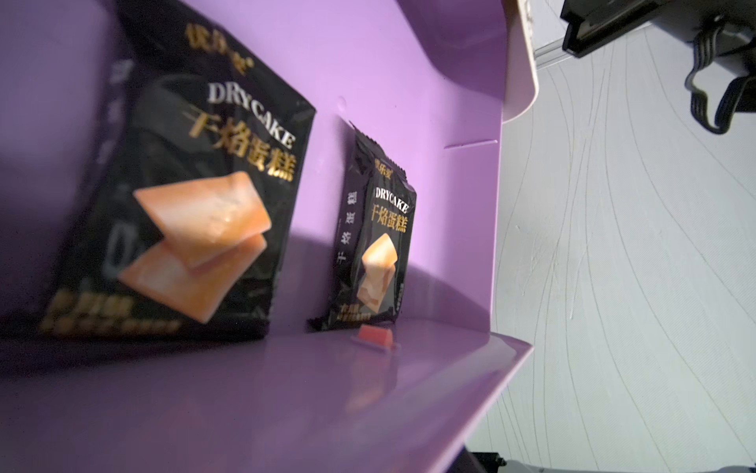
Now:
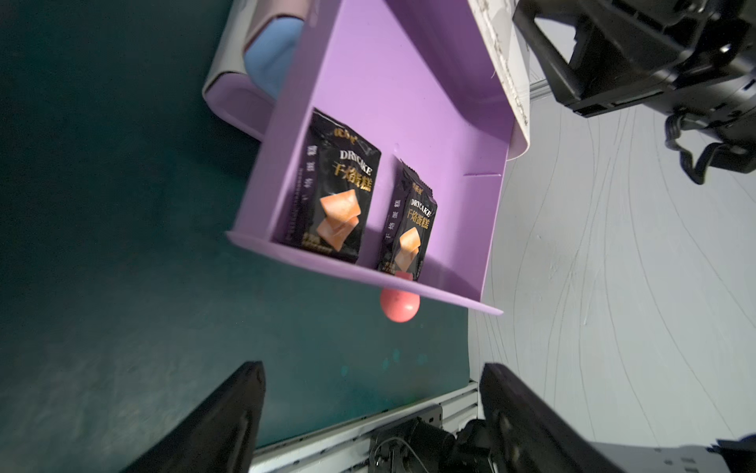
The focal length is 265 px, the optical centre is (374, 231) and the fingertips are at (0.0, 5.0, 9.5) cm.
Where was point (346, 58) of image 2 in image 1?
out of view
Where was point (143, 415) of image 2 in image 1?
out of view
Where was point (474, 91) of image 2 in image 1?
[446, 30]
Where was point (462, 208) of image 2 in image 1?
[448, 193]
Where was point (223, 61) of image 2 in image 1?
out of view
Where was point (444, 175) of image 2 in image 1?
[420, 149]
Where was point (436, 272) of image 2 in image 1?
[423, 287]
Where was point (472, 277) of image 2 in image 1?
[475, 290]
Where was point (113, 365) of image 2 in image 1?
out of view
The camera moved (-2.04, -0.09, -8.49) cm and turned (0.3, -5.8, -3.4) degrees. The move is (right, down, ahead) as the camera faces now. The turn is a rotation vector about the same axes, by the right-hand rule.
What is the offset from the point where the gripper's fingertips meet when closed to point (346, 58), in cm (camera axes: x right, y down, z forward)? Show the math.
Match in image 1: out of view, so can't triangulate
Depth by eye ~ 16.1 cm
Right of the camera ~ -1.7 cm
Down from the camera ~ -9.9 cm
From the fingertips = (right, down, depth) - fingertips = (-1.7, -9.9, 16.1) - (0.0, 5.0, 9.5) = (-1.7, -14.9, 6.6) cm
Between the fingers? no
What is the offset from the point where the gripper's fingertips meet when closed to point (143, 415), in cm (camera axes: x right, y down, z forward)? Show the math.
Match in image 1: out of view, so can't triangulate
Depth by eye ~ 18.7 cm
Right of the camera ~ -16.4 cm
Down from the camera ~ 12.2 cm
From the fingertips = (right, down, depth) - fingertips = (-16.4, 12.2, 18.7) - (0.0, 5.0, 9.5) = (-16.4, 7.2, 9.2) cm
Between the fingers? no
